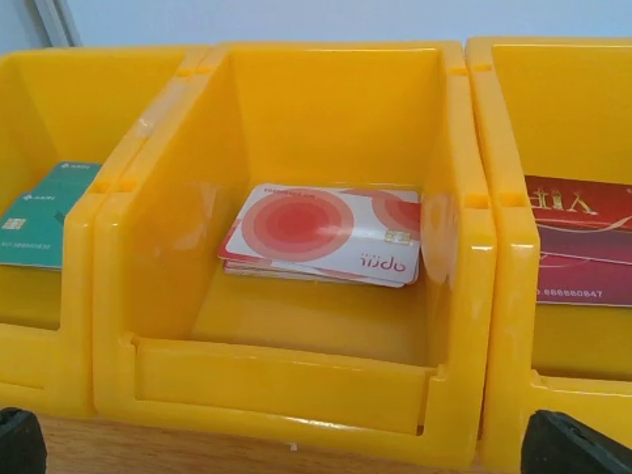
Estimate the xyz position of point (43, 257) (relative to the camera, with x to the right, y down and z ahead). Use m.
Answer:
(-0.128, 0.009, 0.231)

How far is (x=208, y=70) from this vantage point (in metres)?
0.236

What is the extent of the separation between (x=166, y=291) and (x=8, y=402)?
0.220 feet

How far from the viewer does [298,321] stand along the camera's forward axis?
22.0 cm

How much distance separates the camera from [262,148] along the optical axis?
277 millimetres

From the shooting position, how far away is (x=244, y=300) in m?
0.228

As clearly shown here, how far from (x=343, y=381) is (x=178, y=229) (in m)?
0.091

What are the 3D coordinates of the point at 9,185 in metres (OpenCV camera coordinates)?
(-0.163, -0.028, 0.262)

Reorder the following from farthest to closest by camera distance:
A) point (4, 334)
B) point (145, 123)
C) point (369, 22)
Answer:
point (369, 22)
point (145, 123)
point (4, 334)

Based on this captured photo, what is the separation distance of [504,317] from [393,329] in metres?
0.080

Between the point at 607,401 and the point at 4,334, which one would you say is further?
the point at 4,334

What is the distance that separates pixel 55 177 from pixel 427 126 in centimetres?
20.4

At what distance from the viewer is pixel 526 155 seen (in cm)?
25.6

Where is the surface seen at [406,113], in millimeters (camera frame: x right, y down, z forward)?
(43, -59, 254)

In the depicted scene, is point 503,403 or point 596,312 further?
point 596,312

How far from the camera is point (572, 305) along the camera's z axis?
194mm

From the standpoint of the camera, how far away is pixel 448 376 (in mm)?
143

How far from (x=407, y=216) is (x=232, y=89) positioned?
0.106m

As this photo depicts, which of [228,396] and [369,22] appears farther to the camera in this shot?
[369,22]

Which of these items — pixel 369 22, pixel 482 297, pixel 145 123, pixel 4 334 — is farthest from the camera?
pixel 369 22

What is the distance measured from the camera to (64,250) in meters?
0.155

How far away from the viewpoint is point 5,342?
164 mm

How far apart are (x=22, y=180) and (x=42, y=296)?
0.257 feet
